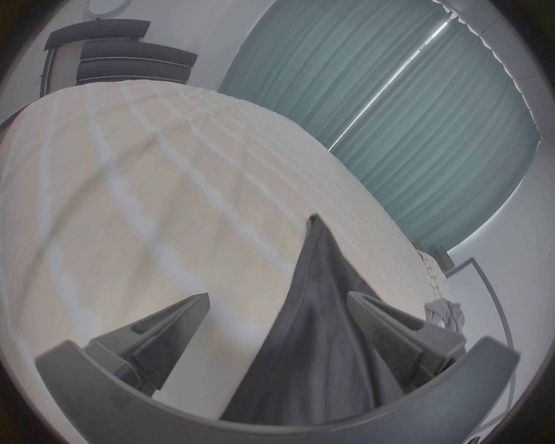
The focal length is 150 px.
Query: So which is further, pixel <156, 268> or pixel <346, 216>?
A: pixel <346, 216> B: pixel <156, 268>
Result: A: pixel <346, 216>
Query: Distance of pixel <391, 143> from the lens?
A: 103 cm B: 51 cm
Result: A: 103 cm
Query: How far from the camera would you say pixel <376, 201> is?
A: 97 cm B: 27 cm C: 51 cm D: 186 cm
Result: A: 97 cm
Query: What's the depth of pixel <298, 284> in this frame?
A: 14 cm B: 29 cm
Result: A: 14 cm
